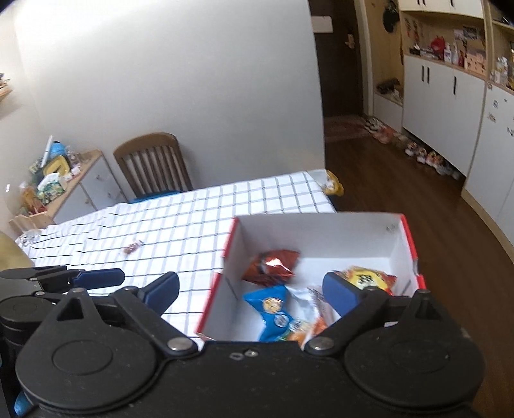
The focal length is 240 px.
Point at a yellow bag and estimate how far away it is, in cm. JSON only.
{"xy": [332, 185], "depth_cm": 125.8}
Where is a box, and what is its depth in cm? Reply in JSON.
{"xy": [321, 235], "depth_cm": 37.8}
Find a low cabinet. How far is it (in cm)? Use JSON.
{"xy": [77, 204], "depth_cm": 91.1}
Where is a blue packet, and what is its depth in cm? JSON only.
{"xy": [271, 309], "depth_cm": 31.6}
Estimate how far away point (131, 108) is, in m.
1.039
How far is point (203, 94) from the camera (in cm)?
105.1
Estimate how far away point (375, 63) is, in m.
2.051
